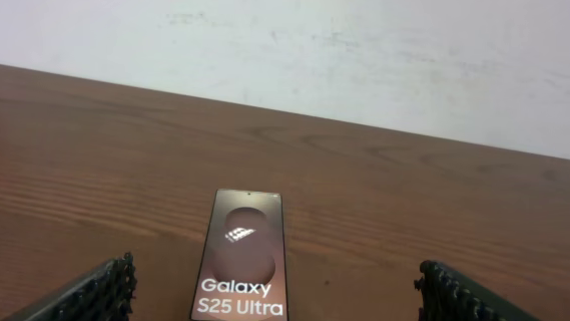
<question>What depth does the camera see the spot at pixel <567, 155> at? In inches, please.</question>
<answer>26.3 inches.</answer>
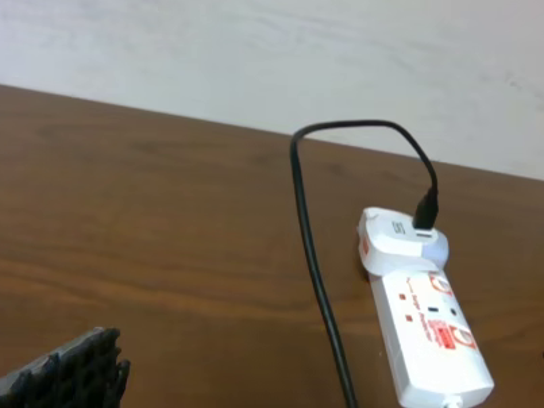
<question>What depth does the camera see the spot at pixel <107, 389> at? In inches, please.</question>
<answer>3.5 inches.</answer>
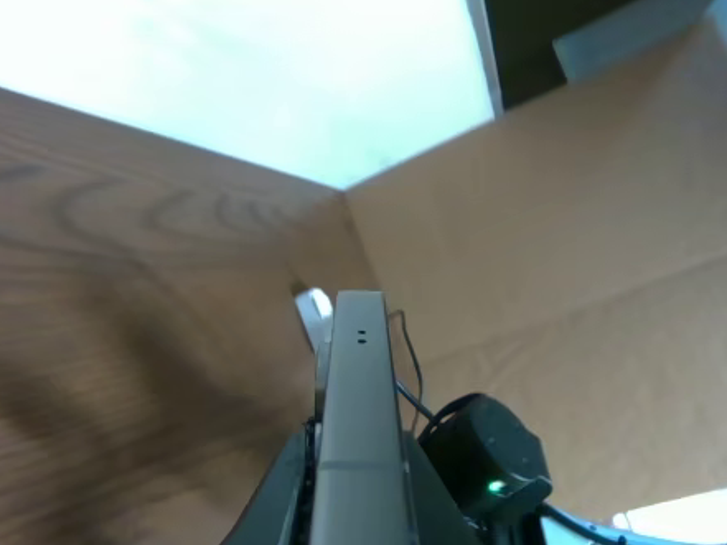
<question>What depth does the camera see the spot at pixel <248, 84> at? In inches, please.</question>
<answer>22.1 inches.</answer>
